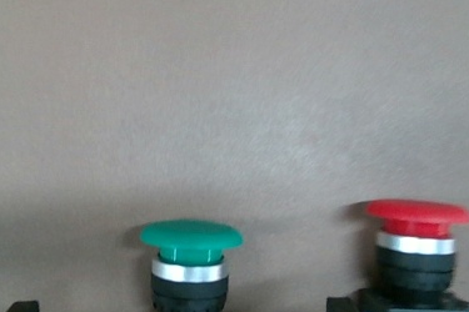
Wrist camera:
1. How distant is the red-capped button at pixel (415,261) from the green-capped button at pixel (190,237), in cm?
8.4
2. What distance separates the green-capped button at pixel (190,237) from the camera, in cm?
17.1
3. Along whichever side is longest, how long is the green-capped button at pixel (190,237), in cm?
3.5
4. How far back from the lens is the red-capped button at pixel (415,261), in cm?
17.8
